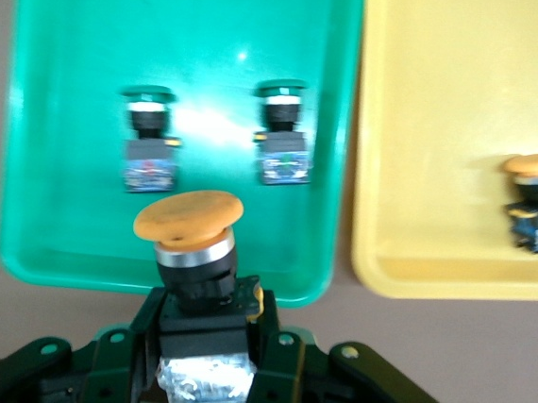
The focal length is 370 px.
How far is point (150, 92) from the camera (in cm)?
27.9
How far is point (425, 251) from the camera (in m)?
0.306
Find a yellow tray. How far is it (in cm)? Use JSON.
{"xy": [448, 92], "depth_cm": 30.1}
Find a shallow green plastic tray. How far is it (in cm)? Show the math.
Position in the image: (203, 25)
Opposite edges: (9, 103), (348, 130)
Size in pixels = √((348 - 9)² + (130 - 103)²) = 340 px
Physical size ≈ 25.1 cm
Distance from the camera = focal length × physical size / size in pixels = 370 × 25.1 / 340 = 27.3 cm
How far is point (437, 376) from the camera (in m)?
0.316
